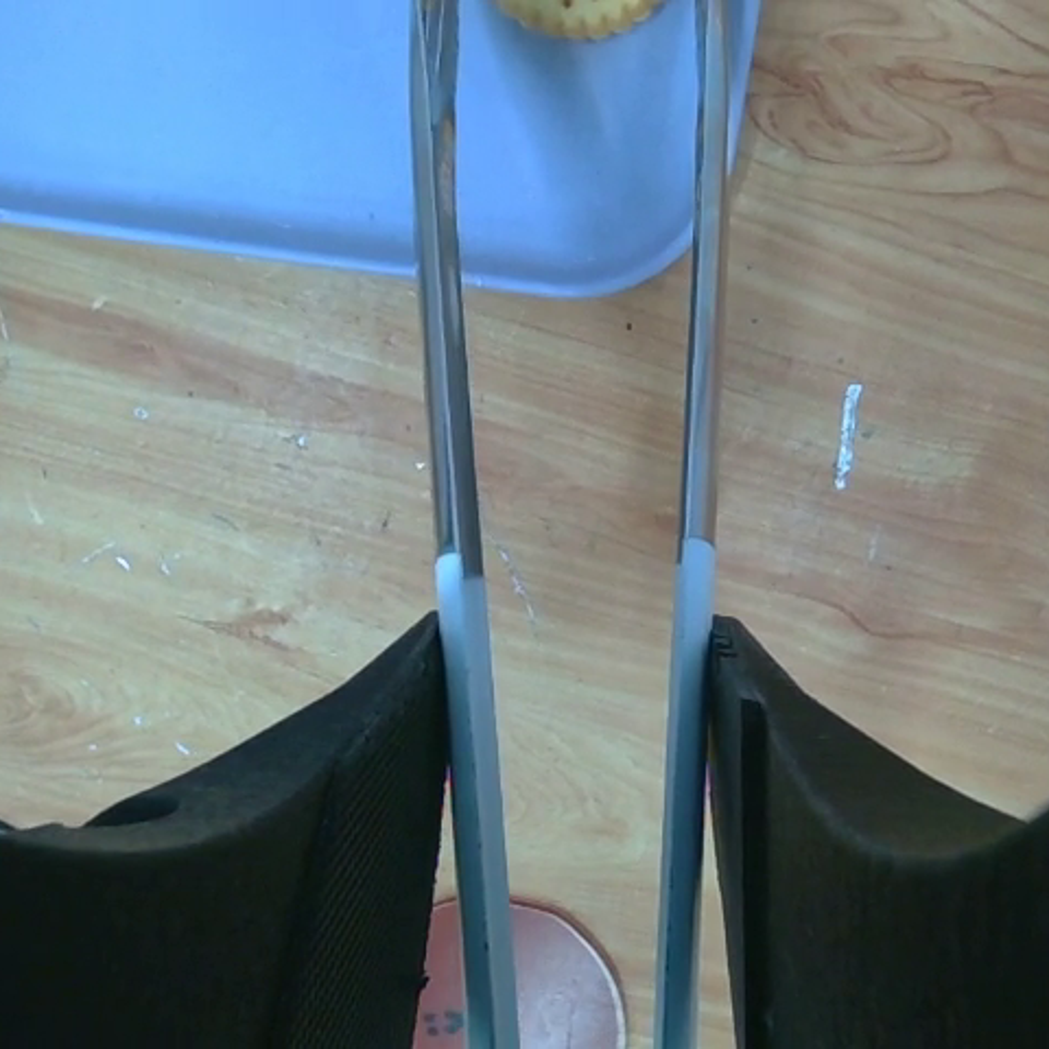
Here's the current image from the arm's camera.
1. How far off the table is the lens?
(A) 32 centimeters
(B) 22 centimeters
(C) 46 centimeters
(B)
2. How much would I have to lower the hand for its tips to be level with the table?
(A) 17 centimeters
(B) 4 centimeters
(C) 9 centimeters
(C)
